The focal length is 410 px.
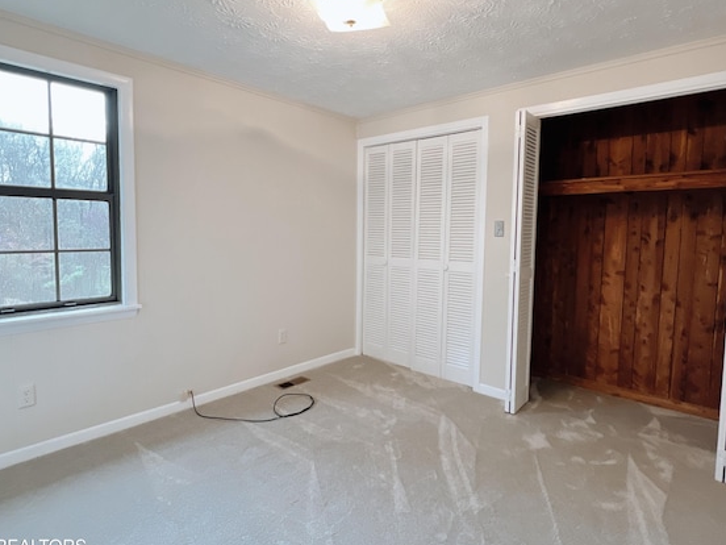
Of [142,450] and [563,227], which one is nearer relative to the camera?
[142,450]

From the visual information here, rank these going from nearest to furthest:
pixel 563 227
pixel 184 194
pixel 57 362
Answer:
pixel 57 362
pixel 184 194
pixel 563 227

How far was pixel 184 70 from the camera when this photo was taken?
2.78 metres

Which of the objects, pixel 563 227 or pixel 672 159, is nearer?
pixel 672 159

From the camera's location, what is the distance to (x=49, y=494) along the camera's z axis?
82.0 inches

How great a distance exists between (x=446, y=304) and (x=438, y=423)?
3.56ft

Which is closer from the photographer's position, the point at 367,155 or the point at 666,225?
the point at 666,225

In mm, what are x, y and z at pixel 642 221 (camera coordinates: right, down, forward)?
(2171, -395, 3131)

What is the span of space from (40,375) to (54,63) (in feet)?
5.71

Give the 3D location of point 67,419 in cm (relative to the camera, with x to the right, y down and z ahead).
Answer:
(-173, 86, 250)

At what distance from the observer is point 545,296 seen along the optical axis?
3.68 m

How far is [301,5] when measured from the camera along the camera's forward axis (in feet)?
6.46

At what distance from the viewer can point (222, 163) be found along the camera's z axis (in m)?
3.06

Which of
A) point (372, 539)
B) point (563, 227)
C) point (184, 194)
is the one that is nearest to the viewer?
point (372, 539)

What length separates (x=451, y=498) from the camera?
2052mm

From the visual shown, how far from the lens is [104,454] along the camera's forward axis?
2.42m

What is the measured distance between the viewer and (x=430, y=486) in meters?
2.14

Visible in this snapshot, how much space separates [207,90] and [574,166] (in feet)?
9.77

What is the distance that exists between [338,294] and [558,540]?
8.87 ft

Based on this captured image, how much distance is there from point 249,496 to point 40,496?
1.00 m

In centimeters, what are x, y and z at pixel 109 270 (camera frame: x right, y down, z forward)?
(-162, -2, 269)

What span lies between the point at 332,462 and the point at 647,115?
3.32 m

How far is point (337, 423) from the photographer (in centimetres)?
282
